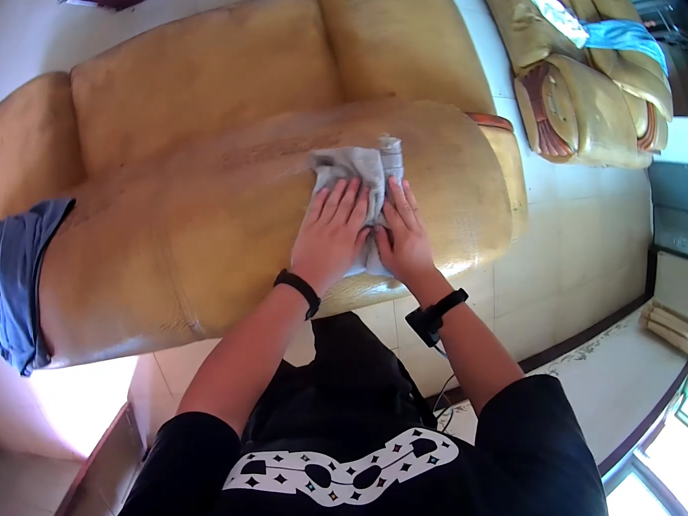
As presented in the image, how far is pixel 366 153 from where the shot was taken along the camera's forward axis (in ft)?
1.568

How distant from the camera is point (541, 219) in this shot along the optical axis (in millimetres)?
1650

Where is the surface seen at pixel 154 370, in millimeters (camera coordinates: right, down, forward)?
(-989, 579, 1326)

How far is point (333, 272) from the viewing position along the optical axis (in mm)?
455

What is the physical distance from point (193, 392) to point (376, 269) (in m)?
0.332

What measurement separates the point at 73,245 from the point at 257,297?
0.390 metres

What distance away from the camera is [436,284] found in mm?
487

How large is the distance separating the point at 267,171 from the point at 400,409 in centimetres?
44.9

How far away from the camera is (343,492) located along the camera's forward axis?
23.4 cm

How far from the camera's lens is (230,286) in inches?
19.03

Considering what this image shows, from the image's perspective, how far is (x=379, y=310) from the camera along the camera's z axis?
4.465ft

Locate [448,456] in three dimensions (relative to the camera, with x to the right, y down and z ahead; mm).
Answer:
(105, 179, 234)

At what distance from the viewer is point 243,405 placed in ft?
1.008

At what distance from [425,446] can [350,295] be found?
1.045 ft

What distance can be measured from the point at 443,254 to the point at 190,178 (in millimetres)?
488

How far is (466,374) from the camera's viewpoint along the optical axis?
398 mm

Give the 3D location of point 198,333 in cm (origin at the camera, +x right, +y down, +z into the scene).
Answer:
(-26.3, 13.4, 50.7)
